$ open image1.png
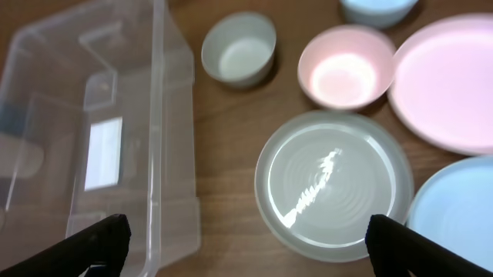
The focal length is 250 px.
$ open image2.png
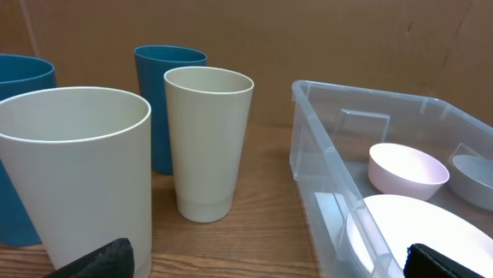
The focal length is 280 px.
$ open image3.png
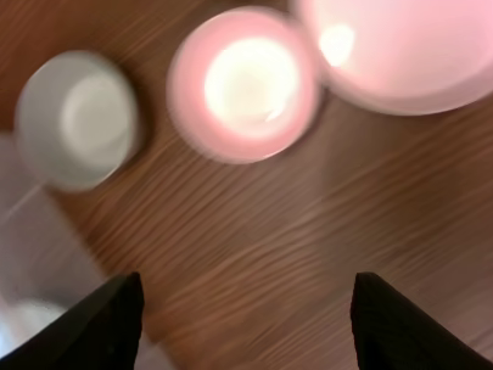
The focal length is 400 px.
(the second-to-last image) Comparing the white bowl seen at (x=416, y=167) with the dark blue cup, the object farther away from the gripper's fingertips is the white bowl.
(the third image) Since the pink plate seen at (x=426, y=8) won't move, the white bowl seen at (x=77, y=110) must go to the right in the image to meet it.
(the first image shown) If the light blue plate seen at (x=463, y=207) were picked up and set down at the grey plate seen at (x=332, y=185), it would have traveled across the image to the left.
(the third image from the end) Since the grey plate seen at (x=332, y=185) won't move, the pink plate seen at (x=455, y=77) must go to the left in the image to meet it.
